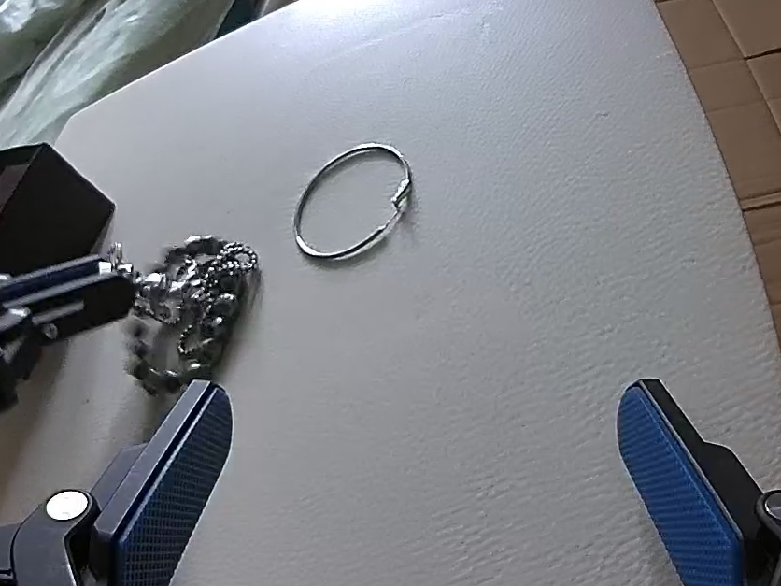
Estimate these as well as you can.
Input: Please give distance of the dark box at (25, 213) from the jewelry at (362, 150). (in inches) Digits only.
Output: 7.2
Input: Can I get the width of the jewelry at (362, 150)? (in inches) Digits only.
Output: 2.0
